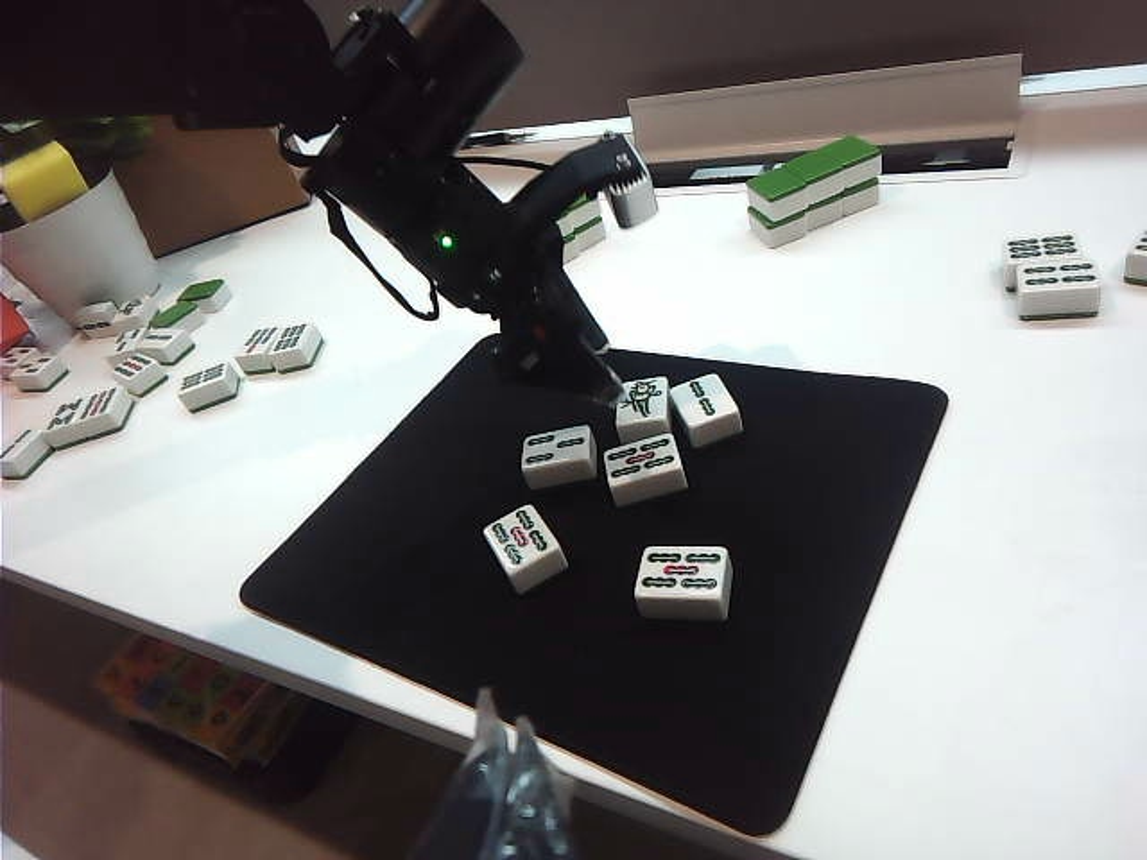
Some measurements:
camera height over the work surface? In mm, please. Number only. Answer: 338
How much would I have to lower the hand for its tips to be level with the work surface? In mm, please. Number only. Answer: 254
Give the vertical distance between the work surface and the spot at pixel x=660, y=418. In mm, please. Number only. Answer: 24
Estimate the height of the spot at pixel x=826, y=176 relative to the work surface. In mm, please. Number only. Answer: 39
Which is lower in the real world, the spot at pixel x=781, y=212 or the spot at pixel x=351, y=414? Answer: spot at pixel x=351, y=414
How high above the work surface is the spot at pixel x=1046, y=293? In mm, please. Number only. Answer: 20
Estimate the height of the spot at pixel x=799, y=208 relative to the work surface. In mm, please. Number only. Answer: 23
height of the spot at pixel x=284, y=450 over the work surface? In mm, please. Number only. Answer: 0
